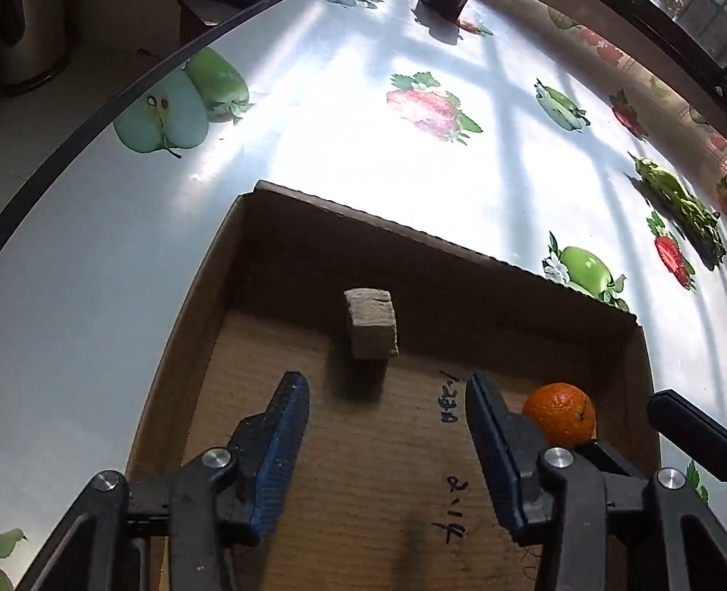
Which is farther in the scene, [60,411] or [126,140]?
[126,140]

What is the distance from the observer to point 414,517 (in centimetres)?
13.4

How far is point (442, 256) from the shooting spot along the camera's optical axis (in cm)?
16.0

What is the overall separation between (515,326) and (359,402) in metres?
0.088

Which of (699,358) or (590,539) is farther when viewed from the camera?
(699,358)

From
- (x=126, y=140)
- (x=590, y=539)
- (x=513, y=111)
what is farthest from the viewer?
(x=513, y=111)

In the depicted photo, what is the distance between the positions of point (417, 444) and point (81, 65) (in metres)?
1.893

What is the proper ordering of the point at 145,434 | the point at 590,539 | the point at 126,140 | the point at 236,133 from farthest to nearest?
the point at 236,133 > the point at 126,140 > the point at 145,434 > the point at 590,539

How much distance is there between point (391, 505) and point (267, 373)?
0.226 feet

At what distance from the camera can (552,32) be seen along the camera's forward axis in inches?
16.33

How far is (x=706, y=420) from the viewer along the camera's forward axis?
0.108 m

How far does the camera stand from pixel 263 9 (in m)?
0.232

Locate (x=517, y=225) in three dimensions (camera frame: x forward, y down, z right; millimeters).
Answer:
(231, -43, 96)

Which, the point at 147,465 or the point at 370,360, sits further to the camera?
the point at 370,360

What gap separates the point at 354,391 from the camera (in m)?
0.152

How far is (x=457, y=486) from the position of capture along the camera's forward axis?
14.4 centimetres

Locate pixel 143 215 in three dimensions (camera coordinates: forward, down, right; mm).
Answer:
(154, -34, -99)

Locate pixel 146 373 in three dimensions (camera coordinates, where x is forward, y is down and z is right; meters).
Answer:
(0.131, 0.030, -0.082)

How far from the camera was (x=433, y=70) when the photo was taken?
29.7 centimetres

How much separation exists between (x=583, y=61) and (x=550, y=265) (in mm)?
419

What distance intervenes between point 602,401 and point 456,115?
22.2 cm

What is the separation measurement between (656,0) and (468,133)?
4.085 ft

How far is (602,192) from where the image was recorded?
0.291 meters
